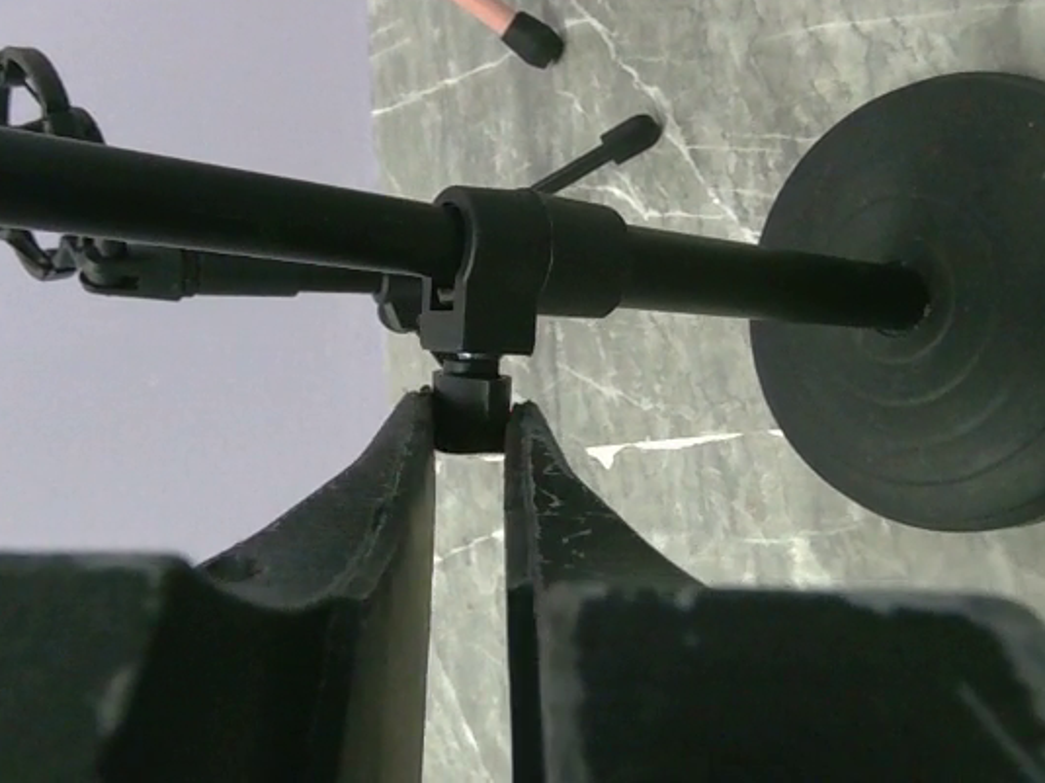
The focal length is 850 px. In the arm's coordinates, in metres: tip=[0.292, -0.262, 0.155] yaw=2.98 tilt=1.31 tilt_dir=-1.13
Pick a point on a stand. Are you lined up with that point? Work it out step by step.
Stand: pixel (991, 397)
Spot straight below the gripper: (942, 406)
Offset right in the picture ≈ 0.012 m
Offset up in the picture ≈ 0.003 m
Picture right, in the arm's axes = (cos(yaw), sin(yaw)) = (cos(2.98), sin(2.98)) = (-0.987, 0.161)
Picture up, in the arm's axes = (-sin(yaw), cos(yaw)) = (-0.161, -0.987)
Move = offset right × picture right + offset up × picture up = 0.012 × (-0.987, 0.161) + 0.003 × (-0.161, -0.987) = (-0.012, -0.001) m
Target = tip + move = (0.292, -0.262) + (-0.012, -0.001) = (0.280, -0.263) m
Length of the move = √((-0.012)² + (-0.001)²) = 0.012 m
Lined up (within 0.02 m)? 0.012 < 0.02, so yes
